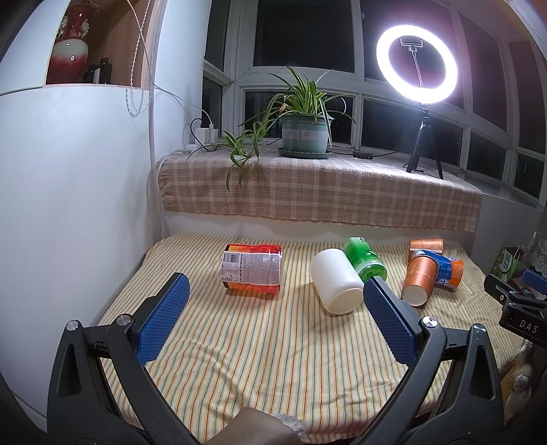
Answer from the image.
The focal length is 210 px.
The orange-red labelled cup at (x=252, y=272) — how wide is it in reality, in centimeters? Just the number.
9.7
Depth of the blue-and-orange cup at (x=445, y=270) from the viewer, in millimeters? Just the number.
320
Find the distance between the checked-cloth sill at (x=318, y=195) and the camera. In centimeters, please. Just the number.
46.4
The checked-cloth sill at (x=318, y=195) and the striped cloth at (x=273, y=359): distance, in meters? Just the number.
0.346
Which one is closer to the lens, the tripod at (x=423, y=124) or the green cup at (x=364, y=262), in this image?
green cup
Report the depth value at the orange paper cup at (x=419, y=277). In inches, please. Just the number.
12.4
